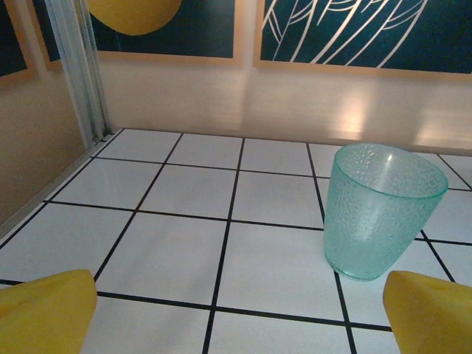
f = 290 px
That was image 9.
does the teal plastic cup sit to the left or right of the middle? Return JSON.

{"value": "right"}

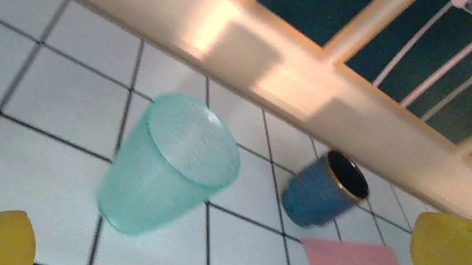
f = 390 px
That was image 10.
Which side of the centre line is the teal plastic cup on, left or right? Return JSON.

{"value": "left"}

